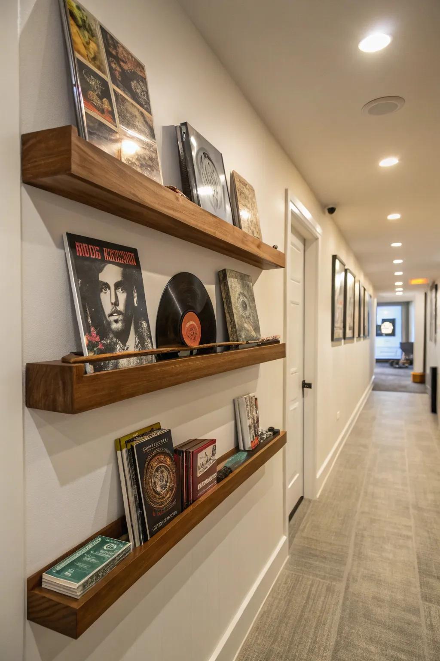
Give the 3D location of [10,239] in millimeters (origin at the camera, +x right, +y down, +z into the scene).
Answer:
(-381, -165, 736)

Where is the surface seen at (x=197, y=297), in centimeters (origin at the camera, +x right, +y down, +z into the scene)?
(-8, -11, 137)

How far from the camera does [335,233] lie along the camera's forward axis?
4.18m

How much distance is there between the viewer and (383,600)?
2.08 m

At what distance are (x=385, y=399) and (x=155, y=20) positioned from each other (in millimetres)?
8306

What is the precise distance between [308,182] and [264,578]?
254 cm

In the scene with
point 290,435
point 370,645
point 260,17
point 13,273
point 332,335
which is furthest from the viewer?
point 332,335

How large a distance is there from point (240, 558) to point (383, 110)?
2.17 metres

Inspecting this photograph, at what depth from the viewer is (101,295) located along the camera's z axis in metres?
0.90

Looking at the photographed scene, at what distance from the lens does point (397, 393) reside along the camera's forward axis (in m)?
9.16

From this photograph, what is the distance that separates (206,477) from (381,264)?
6272mm

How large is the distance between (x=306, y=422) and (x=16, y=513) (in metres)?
2.89

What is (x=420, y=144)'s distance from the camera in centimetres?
230

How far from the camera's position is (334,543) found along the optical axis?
2.63 metres

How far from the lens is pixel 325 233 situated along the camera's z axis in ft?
12.0

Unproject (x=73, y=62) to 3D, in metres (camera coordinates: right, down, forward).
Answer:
(-0.30, -0.55, 0.83)

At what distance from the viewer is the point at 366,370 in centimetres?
859

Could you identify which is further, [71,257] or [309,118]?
[309,118]

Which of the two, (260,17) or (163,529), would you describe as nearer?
(163,529)

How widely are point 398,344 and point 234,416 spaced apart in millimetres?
16673

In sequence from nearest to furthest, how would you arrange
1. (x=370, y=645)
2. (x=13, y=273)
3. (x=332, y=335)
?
(x=13, y=273), (x=370, y=645), (x=332, y=335)

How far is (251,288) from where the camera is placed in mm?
1819
